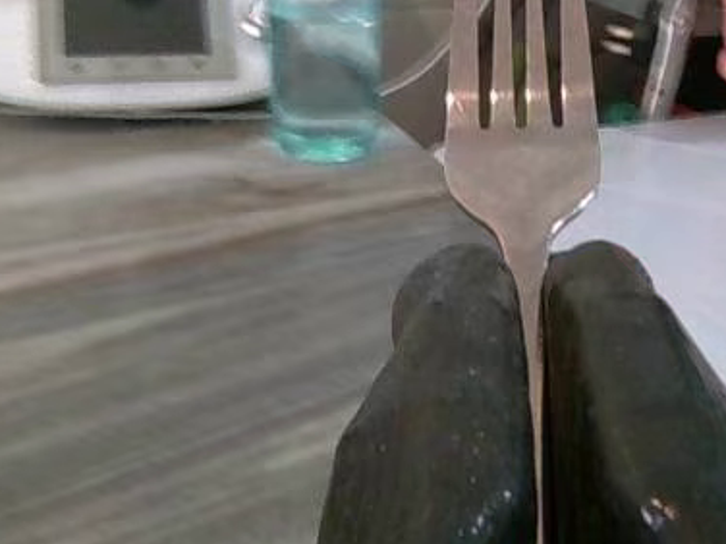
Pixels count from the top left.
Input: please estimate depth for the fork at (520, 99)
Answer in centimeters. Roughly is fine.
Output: 12
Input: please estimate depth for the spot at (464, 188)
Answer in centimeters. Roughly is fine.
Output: 11
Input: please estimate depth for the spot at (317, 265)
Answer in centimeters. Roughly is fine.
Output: 38
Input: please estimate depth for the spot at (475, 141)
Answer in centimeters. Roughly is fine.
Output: 12
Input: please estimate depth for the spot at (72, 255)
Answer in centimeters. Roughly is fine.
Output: 38
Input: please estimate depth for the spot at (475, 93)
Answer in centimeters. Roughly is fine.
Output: 12
